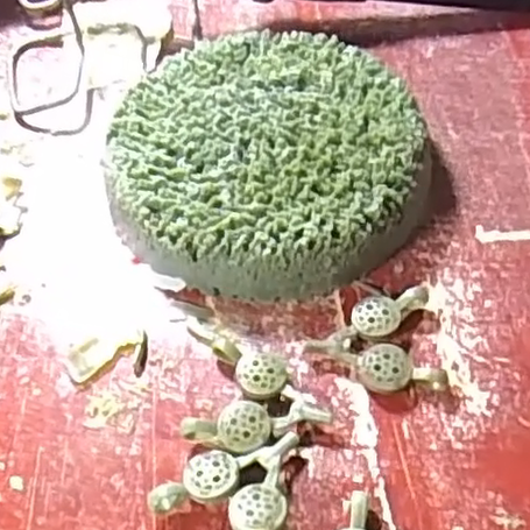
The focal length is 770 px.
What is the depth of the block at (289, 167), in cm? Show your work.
Edge pixels: (102, 165), (435, 165)
Physical size ≈ 10.9 cm
Size in the image = 435 - 102 = 333 px
Distance from the camera = focal length · physical size / size in the image = 770 · 10.9 / 333 = 25.2 cm
